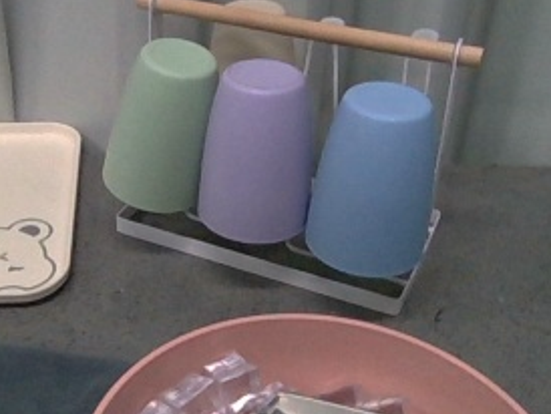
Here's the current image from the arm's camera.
Prompt: If I'm looking through this camera, how far away is the spot at pixel (220, 316)?
Response: Roughly 56.2 cm

Prompt: So how far away from us is the spot at pixel (266, 69) in this picture?
Response: Roughly 52.5 cm

Prompt: How far is the spot at pixel (469, 370) from me, looking through this camera?
Response: Roughly 38.3 cm

Prompt: What's the range from the camera to the spot at pixel (129, 286)?
Response: Roughly 58.2 cm

Prompt: Give me the range from the camera to the spot at pixel (131, 199).
Response: Roughly 57.4 cm

Prompt: What's the straight distance from the spot at pixel (292, 310) over to the spot at pixel (469, 370)?
Response: Roughly 20.7 cm

Prompt: Along the viewing direction, how far away is the spot at pixel (292, 310)?
Response: Roughly 57.4 cm

